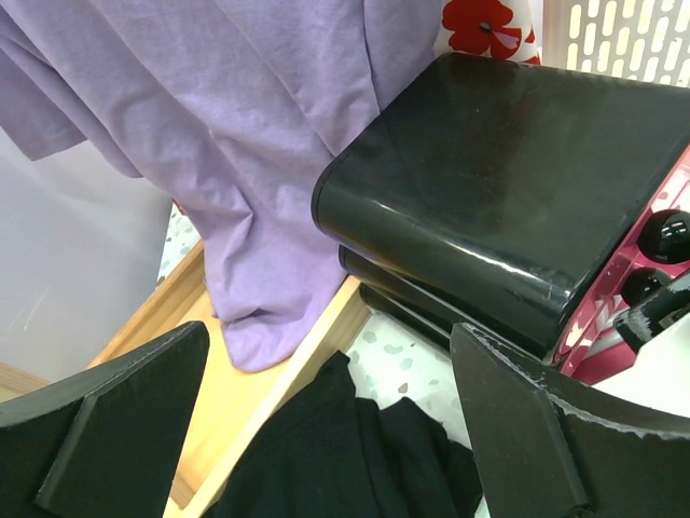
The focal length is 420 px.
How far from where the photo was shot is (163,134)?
0.38 m

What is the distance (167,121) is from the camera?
375 mm

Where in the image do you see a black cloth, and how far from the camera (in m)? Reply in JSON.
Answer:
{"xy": [356, 453], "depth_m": 0.296}

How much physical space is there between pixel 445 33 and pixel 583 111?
135mm

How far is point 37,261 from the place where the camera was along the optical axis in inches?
17.77

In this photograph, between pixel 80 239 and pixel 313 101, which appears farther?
pixel 80 239

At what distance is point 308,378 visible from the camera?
1.269 ft

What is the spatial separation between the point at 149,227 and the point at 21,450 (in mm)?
639

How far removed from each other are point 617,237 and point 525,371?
14.9 centimetres

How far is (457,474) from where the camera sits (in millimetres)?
299

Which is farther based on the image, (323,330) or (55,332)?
(55,332)

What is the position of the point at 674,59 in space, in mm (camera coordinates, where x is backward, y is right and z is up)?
(-331, 257, 161)

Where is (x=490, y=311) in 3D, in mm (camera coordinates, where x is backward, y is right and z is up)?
(-230, 76, -27)

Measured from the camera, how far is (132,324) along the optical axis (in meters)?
0.47

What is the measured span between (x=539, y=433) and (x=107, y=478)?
0.09 meters

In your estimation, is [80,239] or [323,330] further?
[80,239]

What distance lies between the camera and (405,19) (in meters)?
0.27

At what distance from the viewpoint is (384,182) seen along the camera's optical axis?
0.28 m
